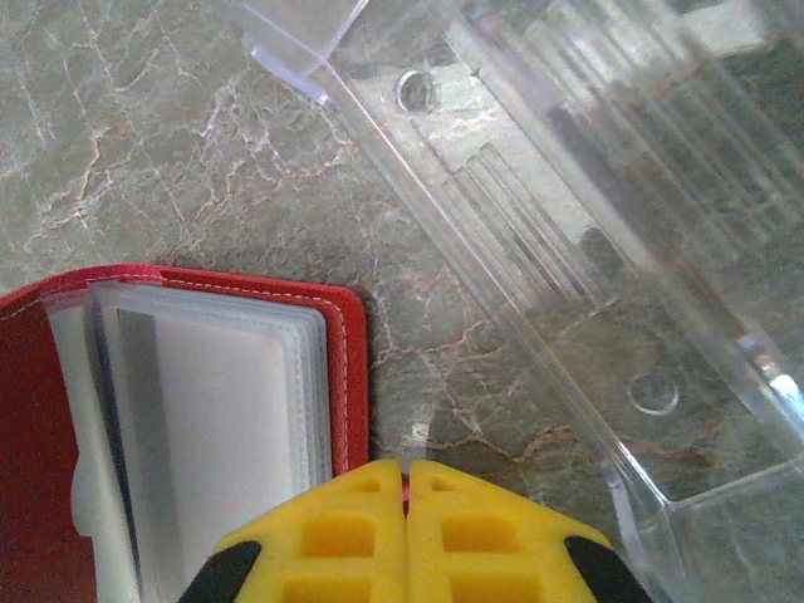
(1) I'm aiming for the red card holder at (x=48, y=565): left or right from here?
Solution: Left.
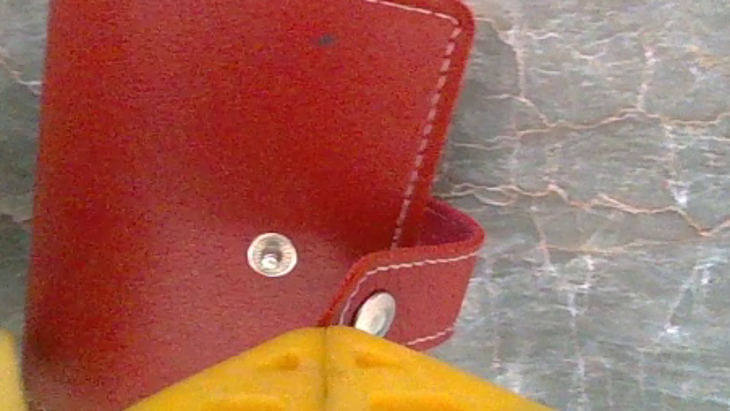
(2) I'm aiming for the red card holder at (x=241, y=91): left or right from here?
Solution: Left.
